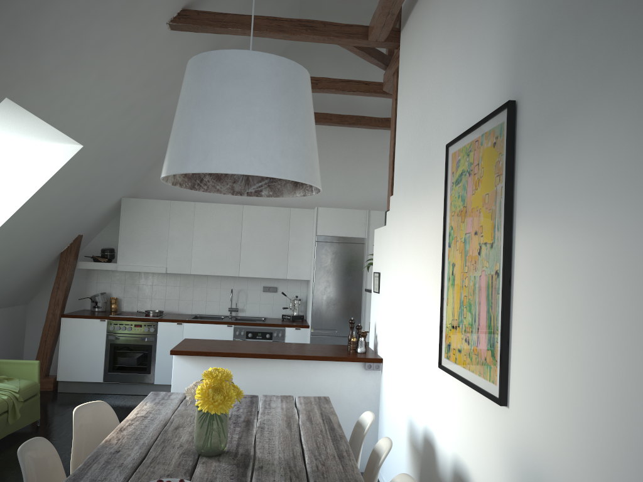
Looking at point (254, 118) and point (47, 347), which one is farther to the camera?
point (47, 347)

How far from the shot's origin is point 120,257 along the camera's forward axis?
688 cm

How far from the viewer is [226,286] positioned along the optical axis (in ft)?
24.4

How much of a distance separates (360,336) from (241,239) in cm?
271

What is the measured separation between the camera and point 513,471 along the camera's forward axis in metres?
2.04

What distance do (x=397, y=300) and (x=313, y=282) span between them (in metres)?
2.76

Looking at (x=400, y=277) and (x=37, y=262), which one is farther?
(x=37, y=262)

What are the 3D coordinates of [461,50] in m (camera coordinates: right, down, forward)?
(0.73, -1.00, 2.91)

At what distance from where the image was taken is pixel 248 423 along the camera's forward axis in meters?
2.91

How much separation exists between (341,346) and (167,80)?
9.83ft

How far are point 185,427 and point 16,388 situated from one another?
284cm

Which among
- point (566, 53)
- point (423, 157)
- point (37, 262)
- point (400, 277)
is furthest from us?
point (37, 262)

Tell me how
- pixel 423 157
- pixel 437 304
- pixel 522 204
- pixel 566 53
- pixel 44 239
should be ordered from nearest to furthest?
pixel 566 53 < pixel 522 204 < pixel 437 304 < pixel 423 157 < pixel 44 239

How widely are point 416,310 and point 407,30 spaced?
2.16 metres

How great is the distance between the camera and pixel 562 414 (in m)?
1.72

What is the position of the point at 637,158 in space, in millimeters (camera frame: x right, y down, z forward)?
(810, -212, 1430)

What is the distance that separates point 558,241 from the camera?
180 centimetres

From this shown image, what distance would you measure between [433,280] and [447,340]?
47 centimetres

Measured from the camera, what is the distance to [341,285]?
678cm

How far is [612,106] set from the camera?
155cm

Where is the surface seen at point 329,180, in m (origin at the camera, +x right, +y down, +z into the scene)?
(0.11, -0.83, 7.61)

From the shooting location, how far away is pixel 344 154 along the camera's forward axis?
25.1 ft
